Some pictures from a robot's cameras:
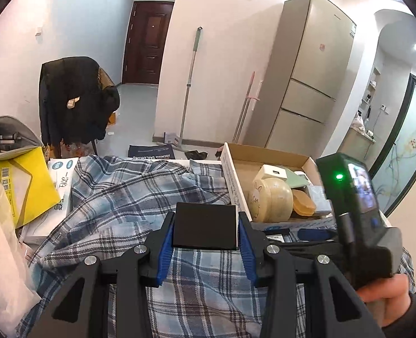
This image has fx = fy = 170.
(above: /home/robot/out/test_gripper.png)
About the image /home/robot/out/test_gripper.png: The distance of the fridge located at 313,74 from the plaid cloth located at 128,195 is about 138.7 centimetres.
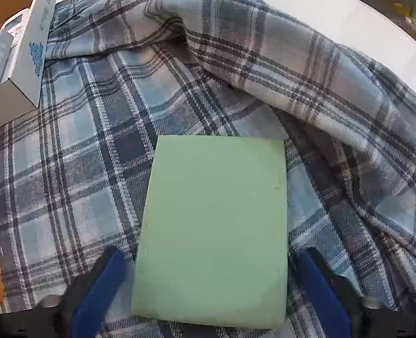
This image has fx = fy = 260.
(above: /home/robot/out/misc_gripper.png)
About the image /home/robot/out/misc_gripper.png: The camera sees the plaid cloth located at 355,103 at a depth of 10.7 centimetres.
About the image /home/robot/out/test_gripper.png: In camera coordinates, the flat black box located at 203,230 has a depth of 10.3 centimetres.
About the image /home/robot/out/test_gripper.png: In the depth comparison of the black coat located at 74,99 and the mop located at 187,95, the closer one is the black coat.
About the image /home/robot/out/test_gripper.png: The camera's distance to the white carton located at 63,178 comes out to 20.8 centimetres.
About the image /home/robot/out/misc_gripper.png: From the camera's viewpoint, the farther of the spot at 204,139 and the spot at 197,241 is the spot at 204,139.
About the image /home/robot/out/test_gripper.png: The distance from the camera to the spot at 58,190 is 18.6 centimetres.
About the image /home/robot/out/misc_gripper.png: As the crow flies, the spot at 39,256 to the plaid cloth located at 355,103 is 18.8 centimetres.
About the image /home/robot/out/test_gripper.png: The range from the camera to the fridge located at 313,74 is 97.0 centimetres.
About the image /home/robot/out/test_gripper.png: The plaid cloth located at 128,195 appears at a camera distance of 21.9 centimetres.
